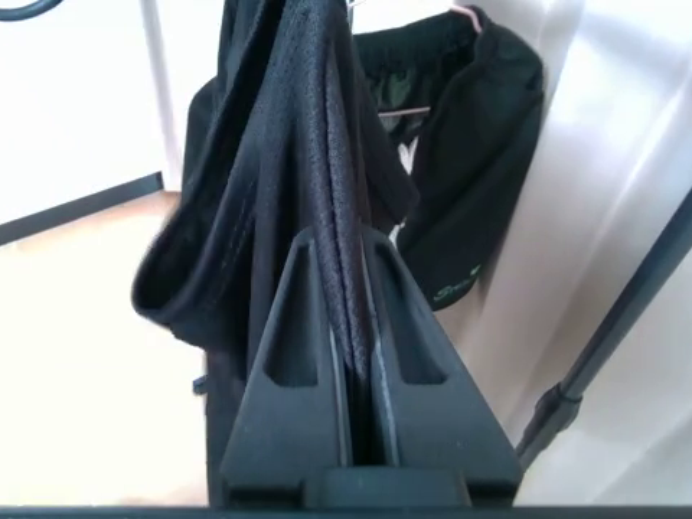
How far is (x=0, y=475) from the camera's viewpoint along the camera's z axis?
1.06 metres

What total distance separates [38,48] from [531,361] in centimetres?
171.5

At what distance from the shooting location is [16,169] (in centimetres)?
160.0

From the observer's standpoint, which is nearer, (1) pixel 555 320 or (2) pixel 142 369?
(1) pixel 555 320

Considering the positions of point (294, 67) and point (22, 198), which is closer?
point (294, 67)

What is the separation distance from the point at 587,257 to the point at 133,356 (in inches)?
48.27

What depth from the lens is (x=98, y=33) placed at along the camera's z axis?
4.884ft

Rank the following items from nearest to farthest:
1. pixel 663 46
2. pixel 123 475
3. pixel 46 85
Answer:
pixel 663 46 → pixel 123 475 → pixel 46 85

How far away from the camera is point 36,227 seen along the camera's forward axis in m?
1.71

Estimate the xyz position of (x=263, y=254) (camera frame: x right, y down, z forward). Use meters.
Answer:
(-0.026, -0.002, 0.139)

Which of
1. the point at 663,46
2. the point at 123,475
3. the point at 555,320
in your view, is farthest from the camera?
the point at 123,475

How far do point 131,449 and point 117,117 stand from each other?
1219 millimetres

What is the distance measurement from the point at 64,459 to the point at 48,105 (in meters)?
1.20

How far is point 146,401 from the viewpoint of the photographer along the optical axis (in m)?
1.25

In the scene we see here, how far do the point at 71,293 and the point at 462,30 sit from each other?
1.50 meters

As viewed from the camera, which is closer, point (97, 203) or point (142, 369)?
point (142, 369)

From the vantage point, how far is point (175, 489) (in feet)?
3.57

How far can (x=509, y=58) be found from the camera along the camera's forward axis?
522mm

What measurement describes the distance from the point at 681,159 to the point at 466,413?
58.5 centimetres

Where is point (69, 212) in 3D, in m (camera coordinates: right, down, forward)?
(-1.118, -0.191, 1.765)

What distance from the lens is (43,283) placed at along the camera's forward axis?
4.982 ft

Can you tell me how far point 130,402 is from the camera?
48.75 inches

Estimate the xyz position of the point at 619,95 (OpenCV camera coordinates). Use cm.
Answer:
(29.8, -18.0, 53.0)
